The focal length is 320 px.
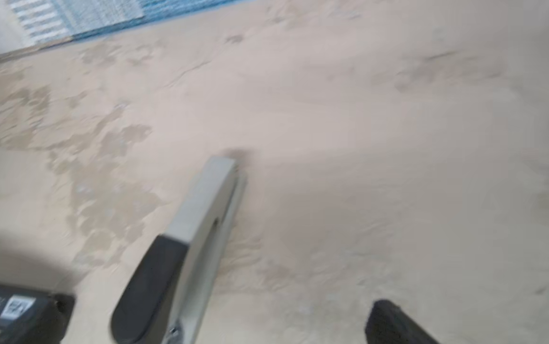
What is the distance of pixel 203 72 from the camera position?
36.3cm

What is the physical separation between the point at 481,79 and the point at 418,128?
0.07 metres

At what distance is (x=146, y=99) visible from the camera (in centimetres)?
35.4

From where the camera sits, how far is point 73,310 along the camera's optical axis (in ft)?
0.82

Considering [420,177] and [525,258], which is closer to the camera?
[525,258]

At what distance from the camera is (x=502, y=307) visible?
23.5 centimetres

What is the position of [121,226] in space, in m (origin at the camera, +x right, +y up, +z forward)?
(-0.142, -0.047, 0.280)

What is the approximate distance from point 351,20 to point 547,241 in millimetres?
252

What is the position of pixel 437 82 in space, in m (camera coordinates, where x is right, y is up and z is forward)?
(0.145, 0.078, 0.320)

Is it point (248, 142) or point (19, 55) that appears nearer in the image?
point (248, 142)

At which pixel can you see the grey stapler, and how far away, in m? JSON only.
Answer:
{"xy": [182, 269], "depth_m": 0.206}

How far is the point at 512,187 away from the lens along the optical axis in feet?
0.88

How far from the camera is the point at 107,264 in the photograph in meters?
0.27

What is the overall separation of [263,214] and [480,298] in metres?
0.15

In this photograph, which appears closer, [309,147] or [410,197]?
[410,197]

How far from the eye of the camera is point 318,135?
30.6 centimetres

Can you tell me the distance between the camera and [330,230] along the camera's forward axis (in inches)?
10.42

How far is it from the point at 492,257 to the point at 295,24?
0.28 metres
